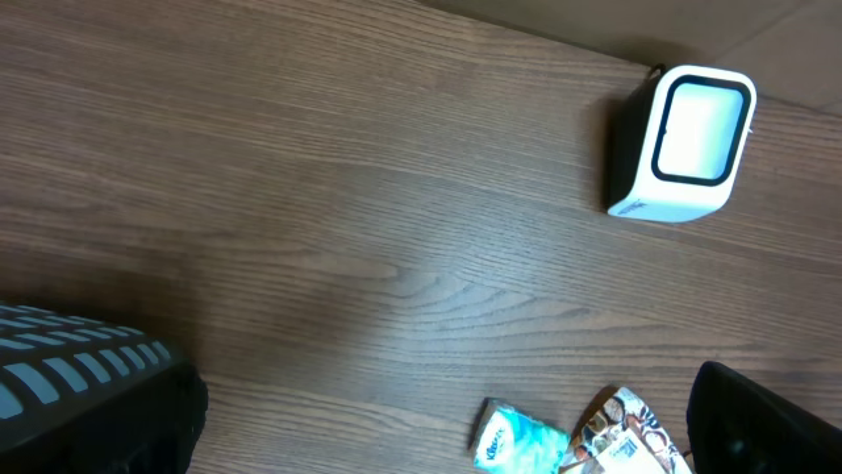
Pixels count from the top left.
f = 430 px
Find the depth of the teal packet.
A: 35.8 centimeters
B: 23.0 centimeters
A
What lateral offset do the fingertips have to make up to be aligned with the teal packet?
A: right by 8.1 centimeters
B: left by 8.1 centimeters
A
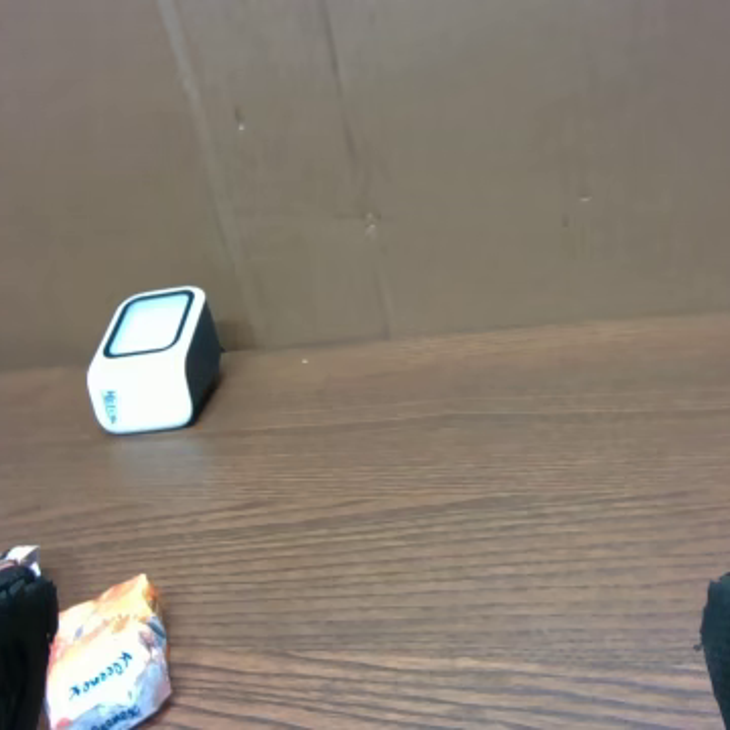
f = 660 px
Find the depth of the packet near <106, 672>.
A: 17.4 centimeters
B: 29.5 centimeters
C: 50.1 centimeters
B
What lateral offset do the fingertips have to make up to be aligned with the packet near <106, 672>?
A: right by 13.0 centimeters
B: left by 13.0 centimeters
B
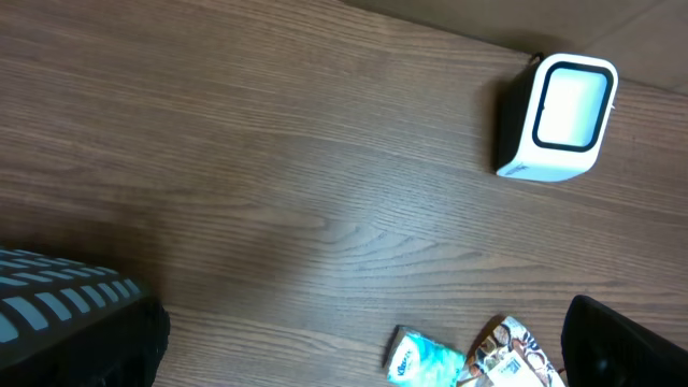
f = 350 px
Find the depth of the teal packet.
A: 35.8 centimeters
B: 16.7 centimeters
A
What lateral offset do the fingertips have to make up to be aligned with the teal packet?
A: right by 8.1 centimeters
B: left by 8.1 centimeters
A
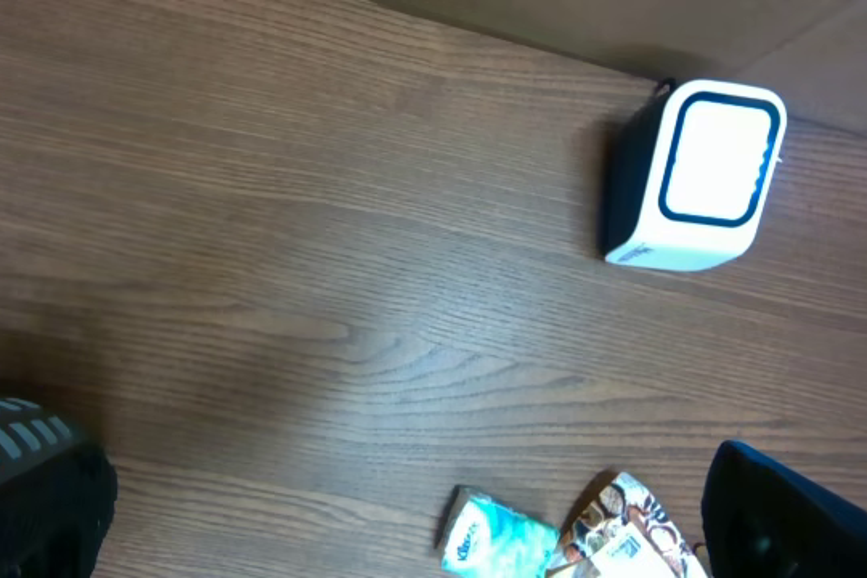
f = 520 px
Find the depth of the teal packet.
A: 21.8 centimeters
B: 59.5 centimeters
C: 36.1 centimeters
C
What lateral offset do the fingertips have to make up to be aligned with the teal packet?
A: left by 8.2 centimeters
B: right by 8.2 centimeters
B
